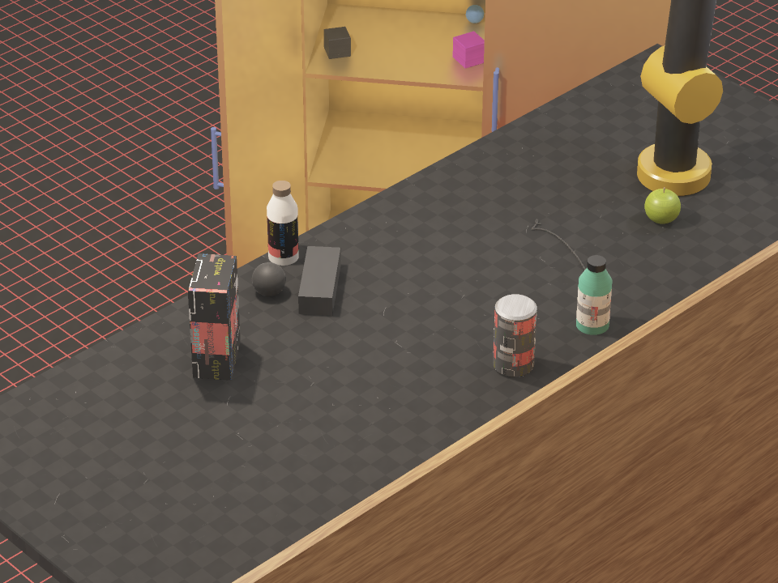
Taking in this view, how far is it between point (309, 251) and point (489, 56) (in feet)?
3.583

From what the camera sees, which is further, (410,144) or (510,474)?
(410,144)

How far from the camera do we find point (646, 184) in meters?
4.336

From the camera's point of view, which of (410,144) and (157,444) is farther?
(410,144)

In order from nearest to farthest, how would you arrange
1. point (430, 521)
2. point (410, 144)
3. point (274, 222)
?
point (430, 521), point (274, 222), point (410, 144)

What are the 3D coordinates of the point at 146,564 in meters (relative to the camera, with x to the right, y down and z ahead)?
(-0.352, 0.397, 3.576)

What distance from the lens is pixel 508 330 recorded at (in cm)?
386.3

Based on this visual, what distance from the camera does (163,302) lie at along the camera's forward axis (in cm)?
548.2

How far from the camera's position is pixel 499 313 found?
3.859 meters

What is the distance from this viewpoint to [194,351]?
3885mm

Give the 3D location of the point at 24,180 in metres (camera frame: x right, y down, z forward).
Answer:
(-0.866, -0.265, 5.864)

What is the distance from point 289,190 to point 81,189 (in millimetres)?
1831

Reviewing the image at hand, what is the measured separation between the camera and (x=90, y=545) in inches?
142.06

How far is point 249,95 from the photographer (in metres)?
4.919

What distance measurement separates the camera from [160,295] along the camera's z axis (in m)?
5.501

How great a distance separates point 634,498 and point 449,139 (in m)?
1.703

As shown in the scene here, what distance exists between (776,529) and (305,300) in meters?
0.971
